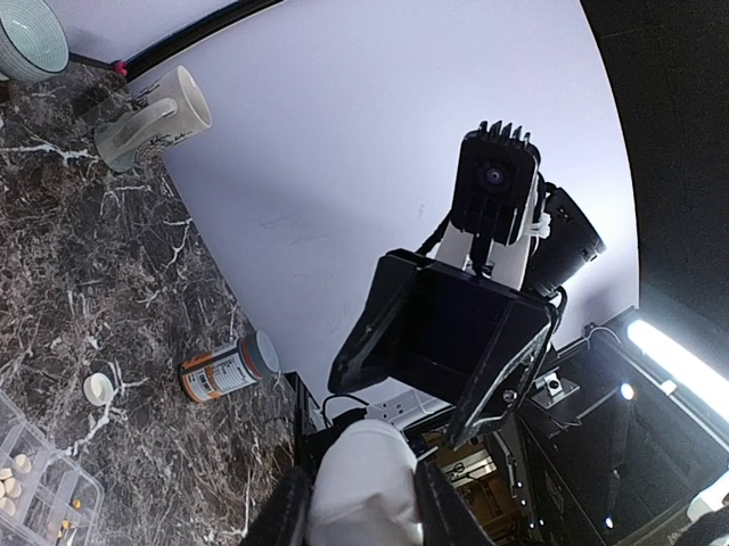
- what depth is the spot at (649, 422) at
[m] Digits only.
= 3.053
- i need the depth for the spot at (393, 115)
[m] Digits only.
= 0.697
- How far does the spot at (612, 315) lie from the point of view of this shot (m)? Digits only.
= 0.926
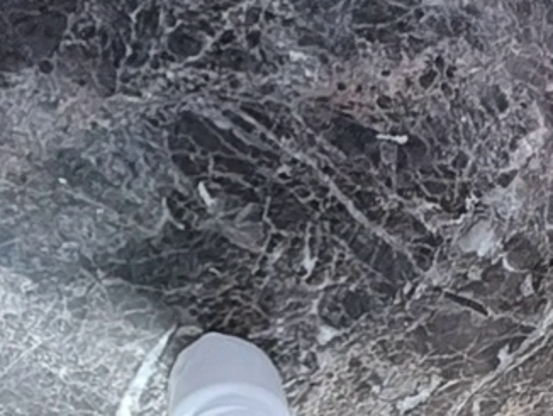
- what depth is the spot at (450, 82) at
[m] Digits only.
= 0.149
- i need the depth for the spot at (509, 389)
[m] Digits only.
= 0.172
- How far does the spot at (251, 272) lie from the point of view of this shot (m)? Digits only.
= 0.147
